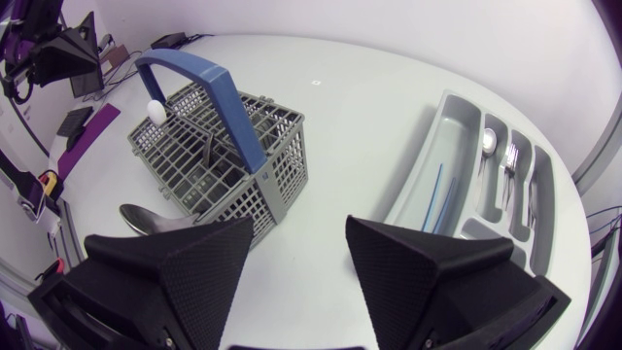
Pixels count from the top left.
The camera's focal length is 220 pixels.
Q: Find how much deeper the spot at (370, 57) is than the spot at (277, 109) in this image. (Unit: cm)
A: 31.0 cm.
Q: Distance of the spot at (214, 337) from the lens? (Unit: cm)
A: 6.0 cm.
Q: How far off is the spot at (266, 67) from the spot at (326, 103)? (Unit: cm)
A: 23.6 cm.
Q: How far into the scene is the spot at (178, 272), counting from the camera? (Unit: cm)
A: 4.6 cm.
